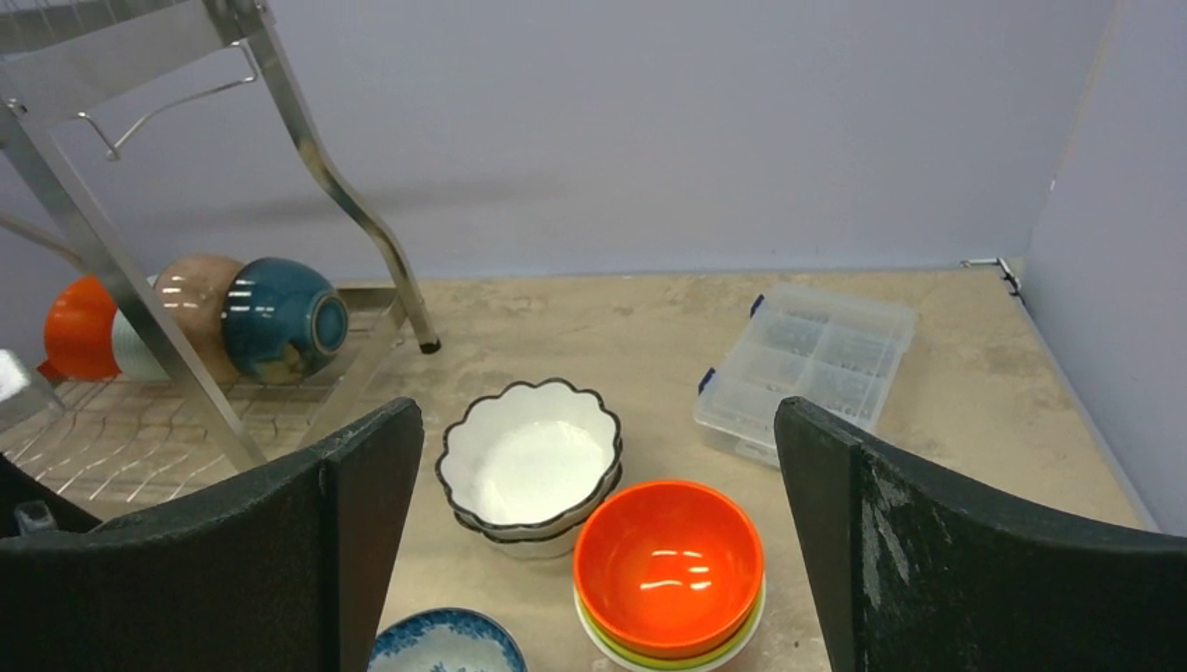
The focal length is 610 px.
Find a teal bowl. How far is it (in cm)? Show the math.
Location: (286, 321)
Edge pixels: (285, 259), (285, 382)
Apparent size = 382 - 259 = 123 px
True size ~ 11.4 cm
Depth = focal length * true size / apparent size = 610 * 11.4 / 123 = 56.5 cm
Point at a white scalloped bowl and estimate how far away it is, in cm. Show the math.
Location: (529, 461)
Edge pixels: (448, 498), (618, 421)
Apparent size = sqrt((618 - 448)**2 + (498 - 421)**2) = 187 px
True size ~ 13.8 cm
Depth = focal length * true size / apparent size = 610 * 13.8 / 187 = 45.0 cm
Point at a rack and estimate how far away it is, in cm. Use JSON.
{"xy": [84, 48], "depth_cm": 30.5}
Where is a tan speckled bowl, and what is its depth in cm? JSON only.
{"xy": [195, 279], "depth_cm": 55.2}
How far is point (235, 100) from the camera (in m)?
0.706
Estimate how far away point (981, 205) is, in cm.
65.0
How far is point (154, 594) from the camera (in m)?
0.061
